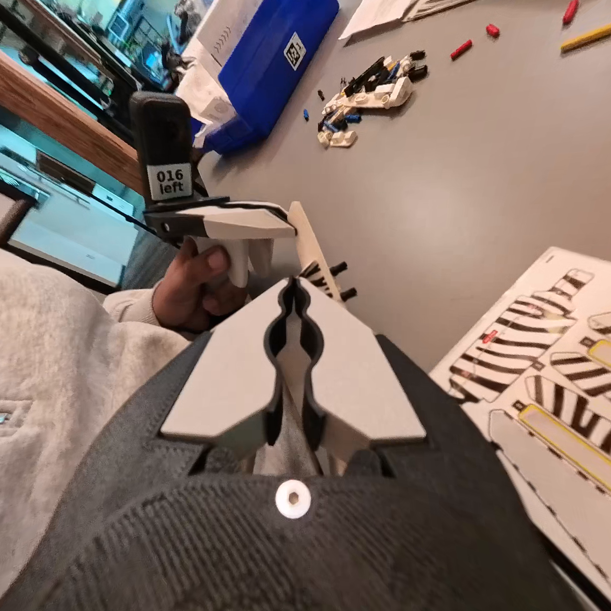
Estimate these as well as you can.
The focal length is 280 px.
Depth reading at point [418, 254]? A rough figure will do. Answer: 19 cm
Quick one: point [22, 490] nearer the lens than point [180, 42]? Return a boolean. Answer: true
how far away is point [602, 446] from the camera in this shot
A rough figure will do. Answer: 10 cm
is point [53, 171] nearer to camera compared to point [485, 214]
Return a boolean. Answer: false
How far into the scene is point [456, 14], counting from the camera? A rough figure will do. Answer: 26 cm
